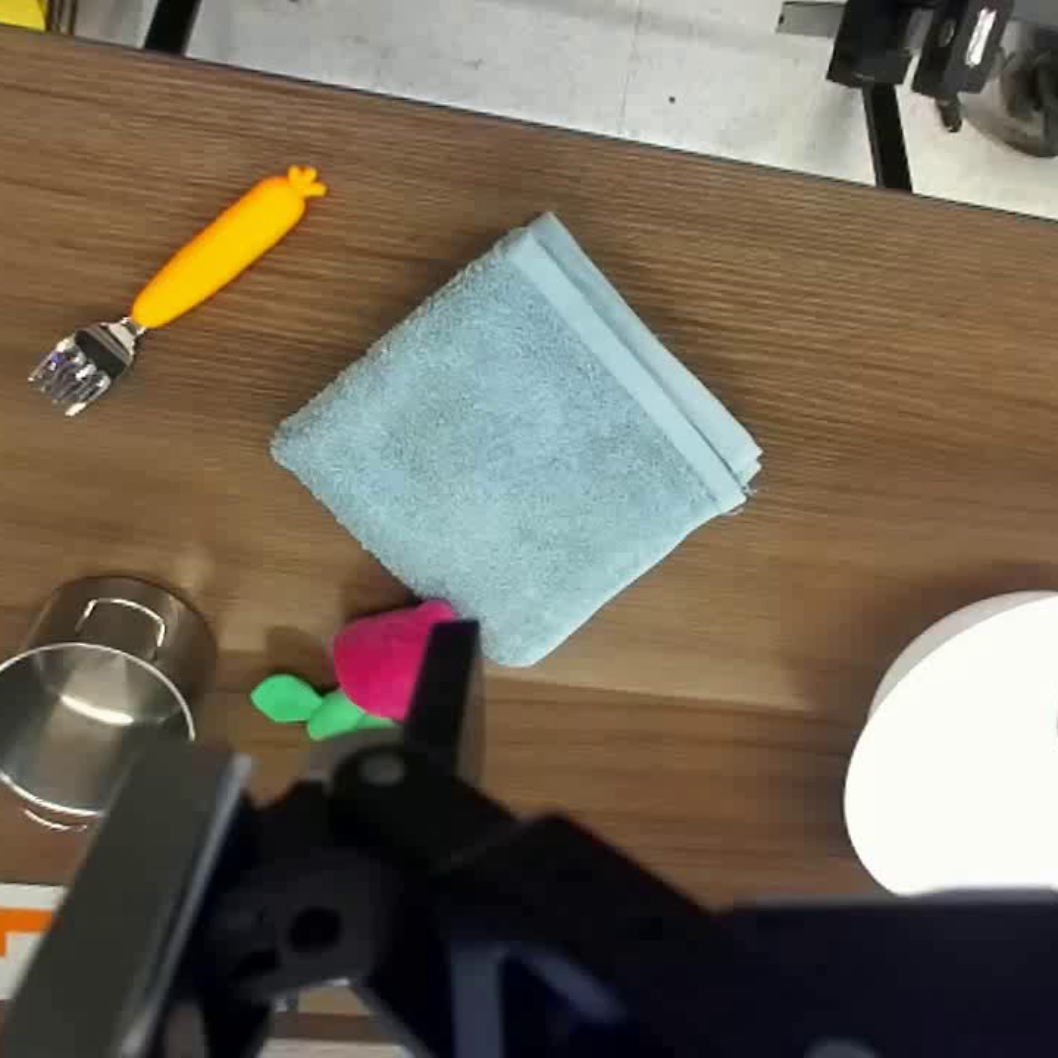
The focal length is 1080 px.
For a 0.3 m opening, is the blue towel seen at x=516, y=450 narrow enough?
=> Yes
